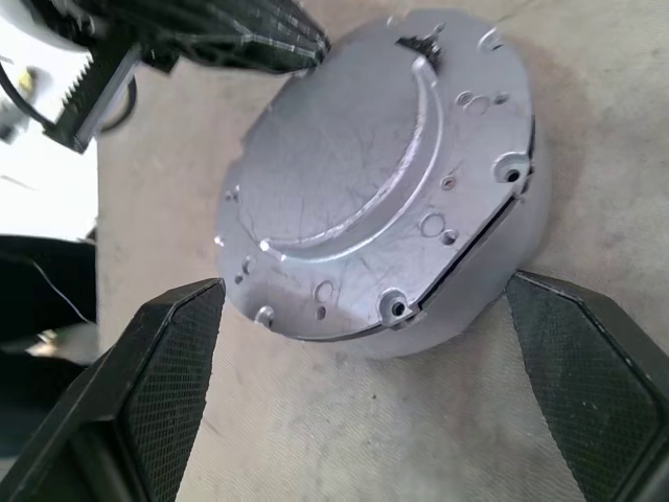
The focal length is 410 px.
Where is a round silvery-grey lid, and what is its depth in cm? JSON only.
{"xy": [382, 159], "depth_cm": 9.3}
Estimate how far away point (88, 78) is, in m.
0.135
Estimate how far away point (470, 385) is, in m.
0.102
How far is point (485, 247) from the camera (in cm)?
8.2
